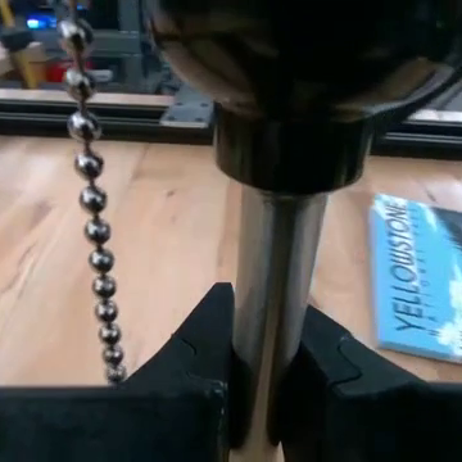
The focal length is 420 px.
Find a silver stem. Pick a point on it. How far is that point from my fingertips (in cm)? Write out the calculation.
Where the fingertips would meet: at (252, 306), depth ~ 11.0 cm
Silver stem: at (280, 231), depth ~ 6.1 cm
Forward = object depth - fingertip depth = 6.1 - 11.0 = -4.9 cm
Right of the fingertips ~ 0.0 cm
Down from the fingertips ~ -1.9 cm
Total distance = sqrt(forward**2 + right**2 + down**2) = sqrt((-4.9)**2 + 0.0**2 + (-1.9)**2) = 5.3 cm
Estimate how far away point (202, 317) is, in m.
0.082
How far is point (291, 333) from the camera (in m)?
0.068
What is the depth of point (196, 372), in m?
0.062
